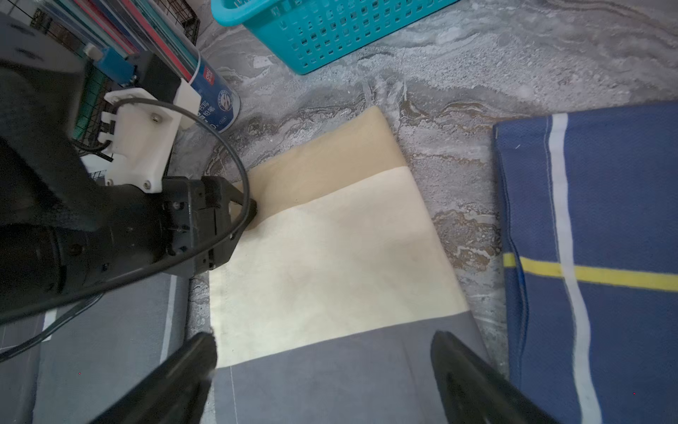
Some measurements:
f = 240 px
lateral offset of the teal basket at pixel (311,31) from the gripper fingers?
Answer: 2.1 centimetres to the left
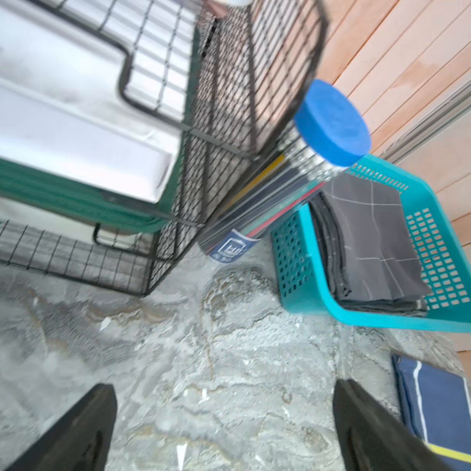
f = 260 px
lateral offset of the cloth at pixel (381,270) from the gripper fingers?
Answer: 21.5 centimetres to the right
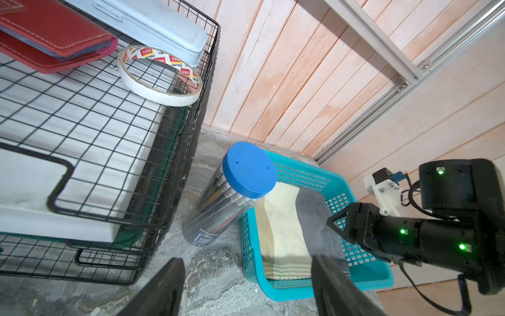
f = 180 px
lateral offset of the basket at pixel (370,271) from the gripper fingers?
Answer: 27.5 centimetres to the right
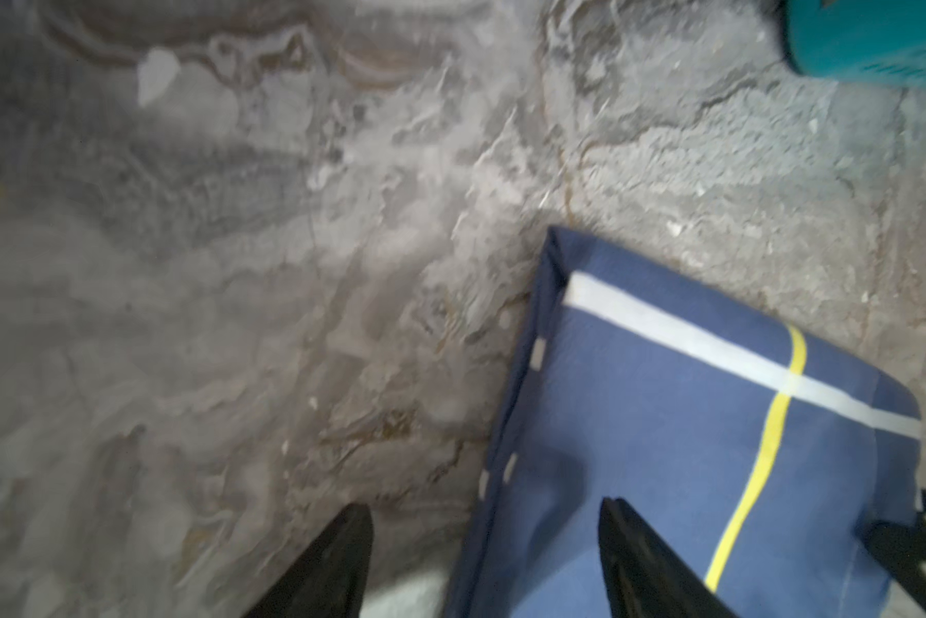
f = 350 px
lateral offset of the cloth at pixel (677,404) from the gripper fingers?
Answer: 6.4 centimetres to the right
